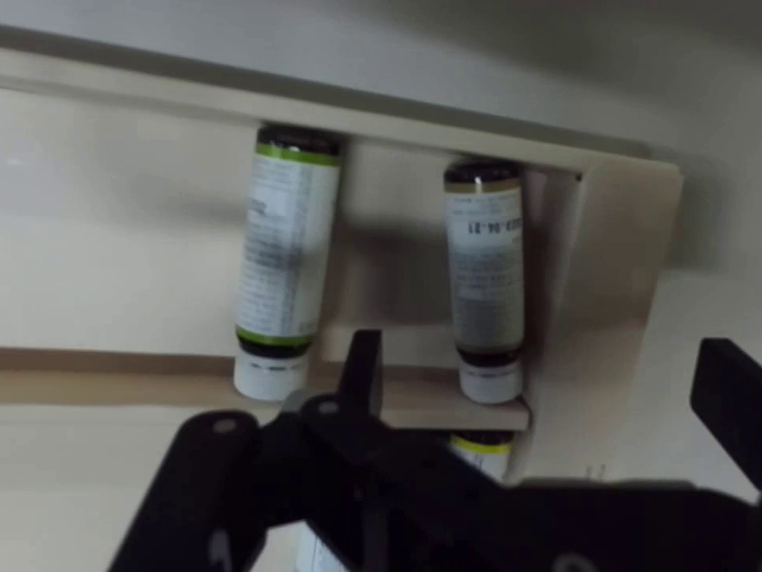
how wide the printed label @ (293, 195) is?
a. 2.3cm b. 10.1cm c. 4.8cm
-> a
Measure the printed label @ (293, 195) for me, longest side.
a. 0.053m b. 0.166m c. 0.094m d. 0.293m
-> a
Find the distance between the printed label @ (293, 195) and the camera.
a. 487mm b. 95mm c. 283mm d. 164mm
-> d
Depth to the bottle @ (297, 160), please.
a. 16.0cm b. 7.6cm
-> a
